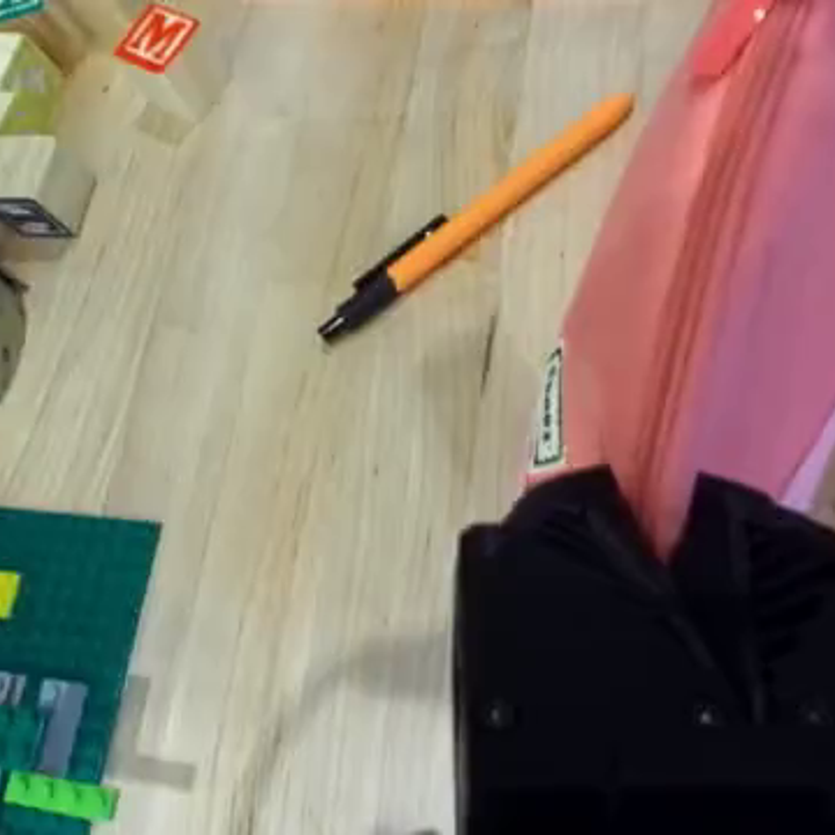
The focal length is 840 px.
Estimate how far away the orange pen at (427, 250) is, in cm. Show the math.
Actual span ≈ 14.2 cm
Edges: (320, 334), (626, 96)
Apparent span = sqrt((626 - 320)^2 + (334 - 96)^2) = 388 px
Depth = focal length * actual span / apparent span = 840 * 14.2 / 388 = 30.7 cm
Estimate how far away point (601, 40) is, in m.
0.331
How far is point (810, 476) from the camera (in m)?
0.211
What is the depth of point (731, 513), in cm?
17.4
